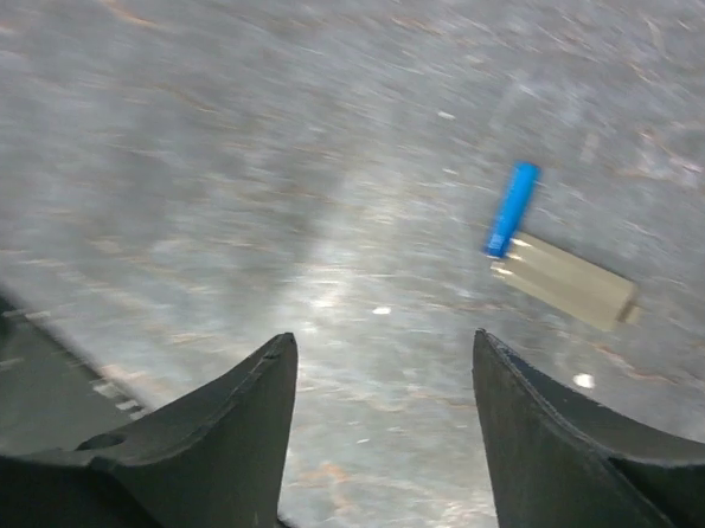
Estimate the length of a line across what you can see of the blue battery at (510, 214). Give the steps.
Physical size ≈ 4.3 cm
Edges: (495, 256), (529, 164)
Apparent size = sqrt((529 - 495)^2 + (256 - 164)^2) = 98 px
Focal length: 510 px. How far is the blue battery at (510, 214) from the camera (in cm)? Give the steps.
Distance = focal length * physical size / apparent size = 510 * 4.3 / 98 = 22.4 cm
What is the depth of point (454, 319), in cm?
24.1
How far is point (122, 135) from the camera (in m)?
0.280
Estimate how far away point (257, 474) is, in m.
0.104
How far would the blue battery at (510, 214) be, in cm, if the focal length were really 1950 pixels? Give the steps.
Distance = focal length * physical size / apparent size = 1950 * 4.3 / 98 = 85.6 cm
